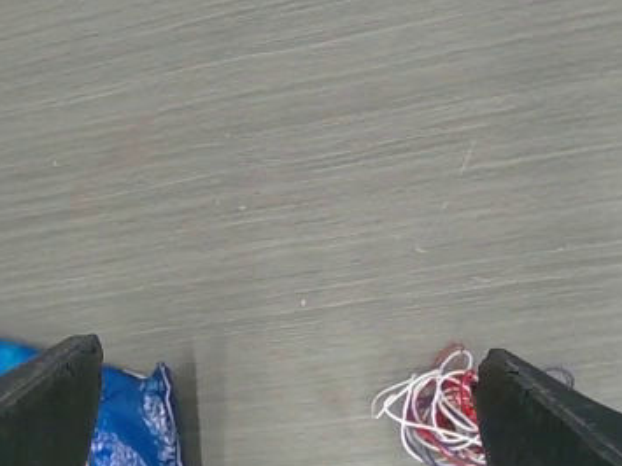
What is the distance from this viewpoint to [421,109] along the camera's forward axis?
539 mm

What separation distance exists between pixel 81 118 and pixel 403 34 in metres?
0.280

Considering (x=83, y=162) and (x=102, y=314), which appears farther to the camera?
(x=83, y=162)

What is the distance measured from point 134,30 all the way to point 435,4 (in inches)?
10.14

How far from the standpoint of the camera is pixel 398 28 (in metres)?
0.560

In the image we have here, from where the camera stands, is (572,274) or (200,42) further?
(200,42)

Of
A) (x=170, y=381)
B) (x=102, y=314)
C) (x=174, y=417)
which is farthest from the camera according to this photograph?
(x=102, y=314)

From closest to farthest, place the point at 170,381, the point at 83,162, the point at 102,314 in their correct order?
the point at 170,381 < the point at 102,314 < the point at 83,162

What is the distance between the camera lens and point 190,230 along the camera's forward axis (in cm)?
55.0

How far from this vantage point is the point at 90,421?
145mm

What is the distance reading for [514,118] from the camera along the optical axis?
1.720 ft

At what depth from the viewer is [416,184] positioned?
525 mm

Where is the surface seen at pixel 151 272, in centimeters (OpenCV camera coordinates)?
(-12.8, 3.2, 54.6)

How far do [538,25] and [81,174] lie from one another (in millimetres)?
387

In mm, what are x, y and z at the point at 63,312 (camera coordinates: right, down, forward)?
(-201, 65, 552)

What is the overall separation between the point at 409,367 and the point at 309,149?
0.610 feet

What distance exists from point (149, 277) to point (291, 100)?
7.18 inches

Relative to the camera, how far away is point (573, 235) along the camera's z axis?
1.623 feet

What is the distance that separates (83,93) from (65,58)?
41 millimetres

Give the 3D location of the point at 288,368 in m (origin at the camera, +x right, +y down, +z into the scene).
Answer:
(-0.017, 0.102, 0.508)

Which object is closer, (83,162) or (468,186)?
(468,186)

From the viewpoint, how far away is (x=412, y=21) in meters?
0.559

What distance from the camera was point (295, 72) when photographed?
567 millimetres
